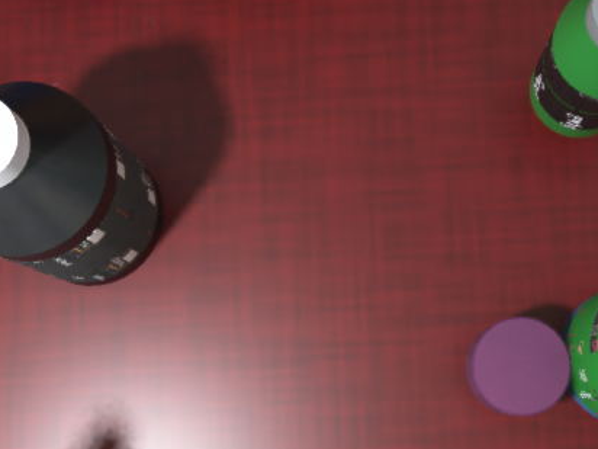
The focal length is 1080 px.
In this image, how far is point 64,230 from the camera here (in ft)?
1.290

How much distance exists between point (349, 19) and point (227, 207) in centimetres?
10.6

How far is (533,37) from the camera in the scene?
506mm

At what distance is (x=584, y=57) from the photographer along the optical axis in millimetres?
415

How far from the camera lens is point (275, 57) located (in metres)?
0.513

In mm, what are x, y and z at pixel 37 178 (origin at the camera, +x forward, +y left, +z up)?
(376, 90, 16)

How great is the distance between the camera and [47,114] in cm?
38.6

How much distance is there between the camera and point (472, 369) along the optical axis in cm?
45.1

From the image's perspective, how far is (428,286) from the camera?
491mm

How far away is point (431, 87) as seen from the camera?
50.5 cm

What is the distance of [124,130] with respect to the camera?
1.682 feet

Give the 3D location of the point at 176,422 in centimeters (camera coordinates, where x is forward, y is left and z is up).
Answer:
(49.0, 5.5, -8.9)

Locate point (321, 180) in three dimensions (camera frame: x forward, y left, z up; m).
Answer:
(0.502, -0.011, 0.020)
